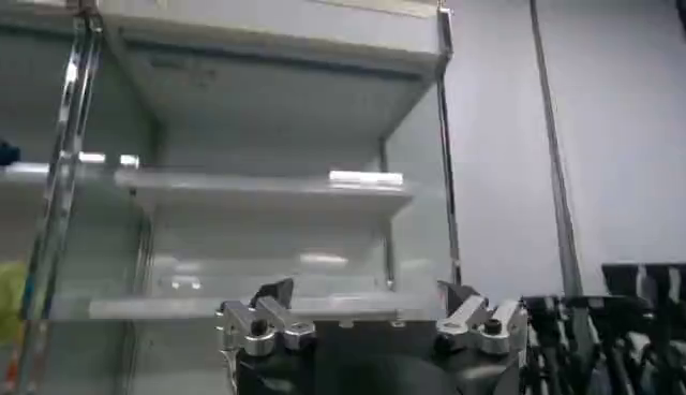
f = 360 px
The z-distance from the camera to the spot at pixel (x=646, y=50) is 2.319 metres.
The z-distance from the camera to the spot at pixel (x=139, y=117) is 1.182 metres.
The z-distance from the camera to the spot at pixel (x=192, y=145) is 1.387 metres.
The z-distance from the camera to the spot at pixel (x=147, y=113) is 1.255 metres.
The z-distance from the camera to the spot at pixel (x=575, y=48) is 2.189 metres.
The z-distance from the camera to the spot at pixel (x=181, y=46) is 0.962 metres.
